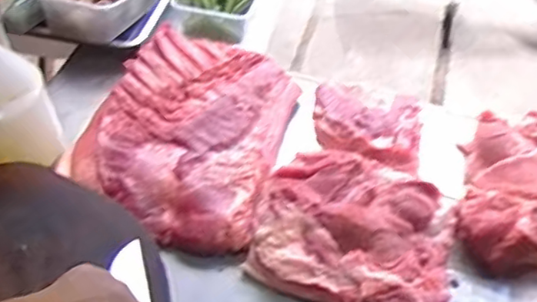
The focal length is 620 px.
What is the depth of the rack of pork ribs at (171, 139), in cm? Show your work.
Endpoints: (227, 43), (159, 242)
True size ≈ 34.4 cm
Size in pixels = √((227 - 159)² + (242 - 43)²) = 210 px
Depth = focal length × true size / size in pixels = 620 × 34.4 / 210 = 101.6 cm
